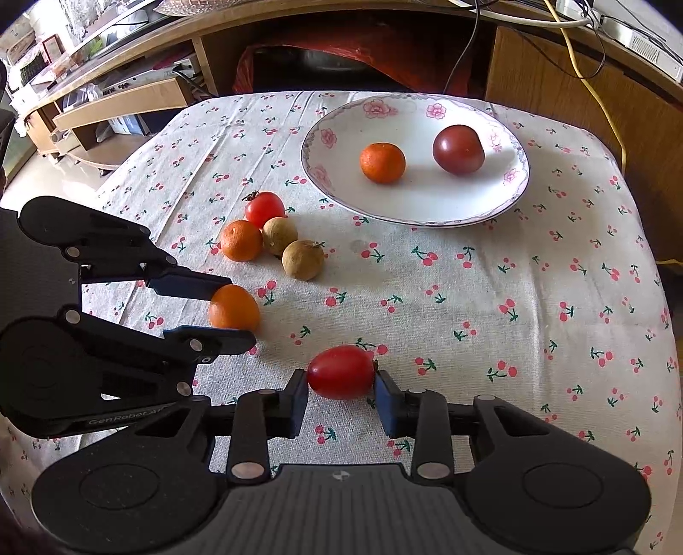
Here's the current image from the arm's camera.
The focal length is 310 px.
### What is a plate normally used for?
Serving or holding food.

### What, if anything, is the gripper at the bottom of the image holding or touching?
It is holding a red, oval, tomato-like fruit between its jaws.

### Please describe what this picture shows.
Black gripper jaws reach over a table covered with a cherry-patterned white cloth, on which small red, orange and brown fruits lie near a white plate with pink flowers that holds two more fruits.

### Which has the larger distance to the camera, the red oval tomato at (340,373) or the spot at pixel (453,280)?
spot at pixel (453,280)

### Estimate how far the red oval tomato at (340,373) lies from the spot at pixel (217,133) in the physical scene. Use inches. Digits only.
12.1

